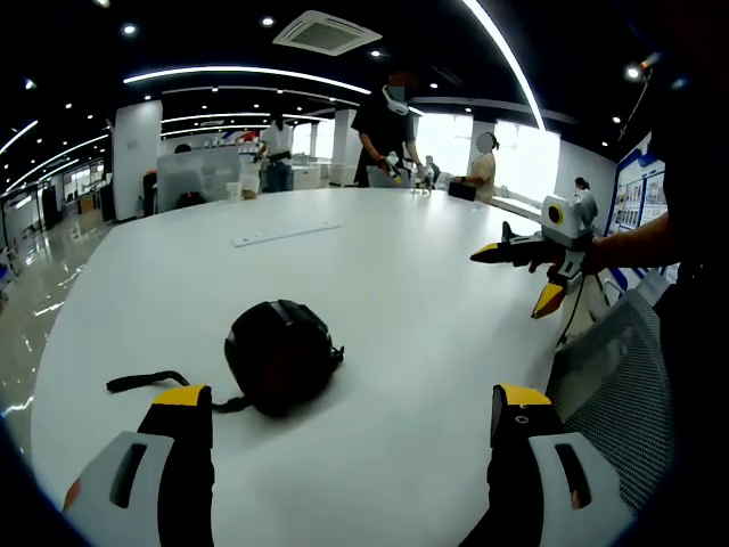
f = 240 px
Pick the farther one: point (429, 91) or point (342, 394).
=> Point (429, 91).
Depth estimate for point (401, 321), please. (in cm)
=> 31.9 cm.
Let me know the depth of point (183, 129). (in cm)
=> 429.1 cm.
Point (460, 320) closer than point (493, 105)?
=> Yes.
